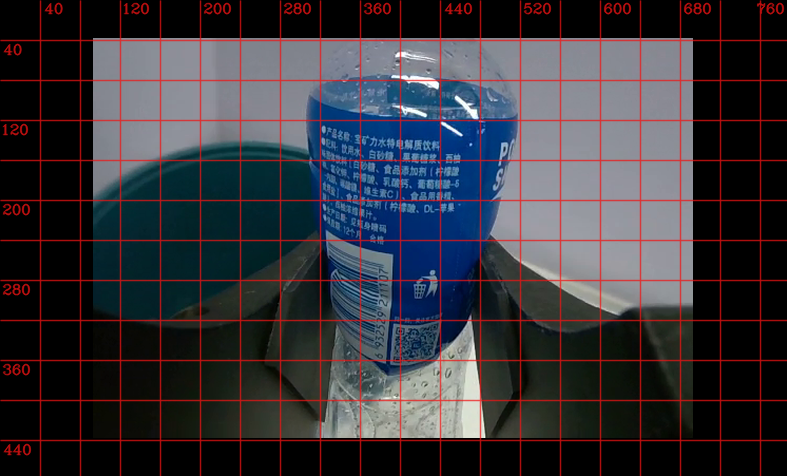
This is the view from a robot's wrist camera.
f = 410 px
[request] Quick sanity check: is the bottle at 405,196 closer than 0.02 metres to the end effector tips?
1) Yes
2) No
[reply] 2
